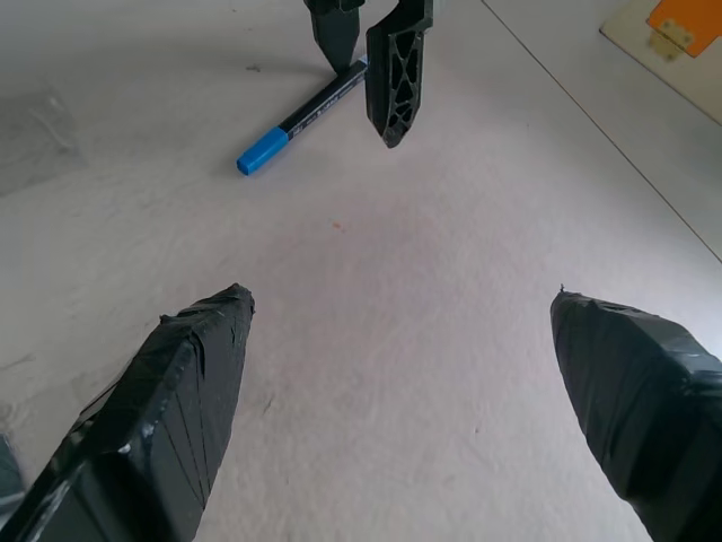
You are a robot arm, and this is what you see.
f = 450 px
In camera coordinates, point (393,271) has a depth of 23.2 cm.
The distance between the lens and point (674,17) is 31.7 cm.
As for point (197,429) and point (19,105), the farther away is point (19,105).
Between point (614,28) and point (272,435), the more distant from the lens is point (614,28).
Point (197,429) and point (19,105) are 24.6 cm apart.
